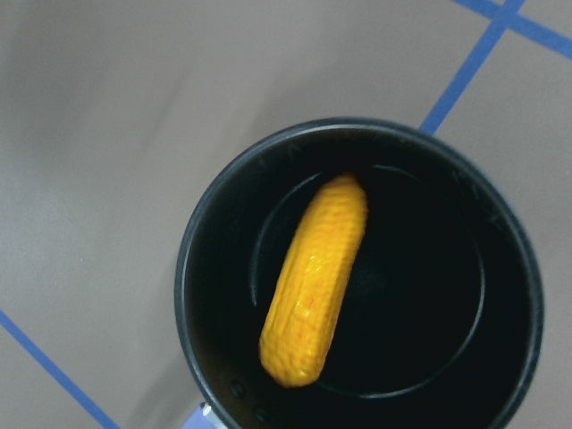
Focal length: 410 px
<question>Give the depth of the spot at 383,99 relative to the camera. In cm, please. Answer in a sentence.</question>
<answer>The distance from the camera to the spot at 383,99 is 27.5 centimetres.</answer>
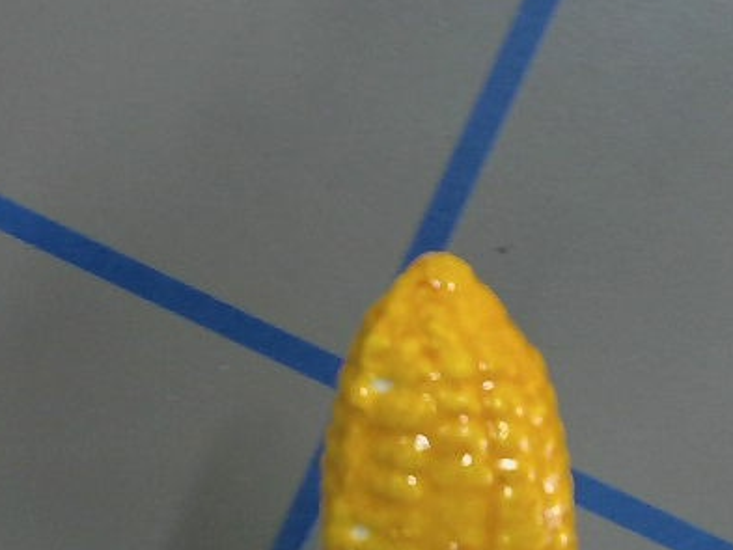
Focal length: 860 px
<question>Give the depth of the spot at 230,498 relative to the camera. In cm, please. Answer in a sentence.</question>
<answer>The distance from the camera to the spot at 230,498 is 27.2 centimetres.</answer>
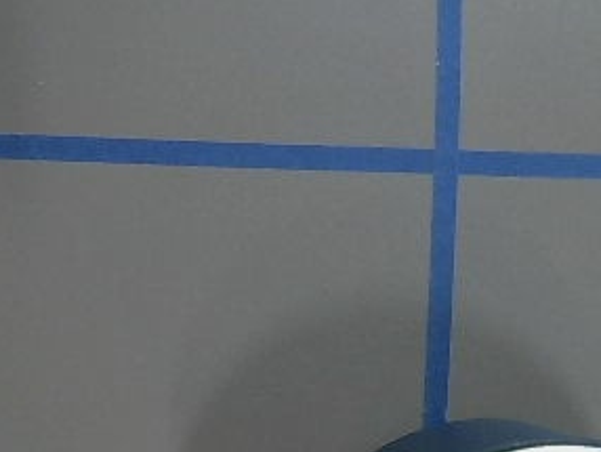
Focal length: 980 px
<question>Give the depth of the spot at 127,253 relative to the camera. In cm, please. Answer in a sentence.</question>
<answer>The distance from the camera to the spot at 127,253 is 39.6 centimetres.</answer>
